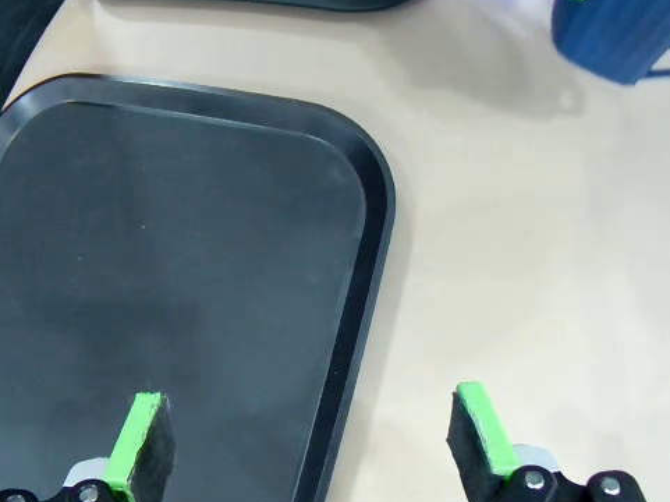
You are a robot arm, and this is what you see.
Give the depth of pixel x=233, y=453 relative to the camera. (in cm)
About 22.2 cm.
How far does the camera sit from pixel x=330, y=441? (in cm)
About 21.3 cm.
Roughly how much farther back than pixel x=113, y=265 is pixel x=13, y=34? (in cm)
About 5.4 cm.
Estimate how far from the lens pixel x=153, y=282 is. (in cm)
About 24.8 cm.
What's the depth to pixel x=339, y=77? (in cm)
About 28.7 cm.
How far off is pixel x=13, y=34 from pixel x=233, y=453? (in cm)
About 33.9 cm.
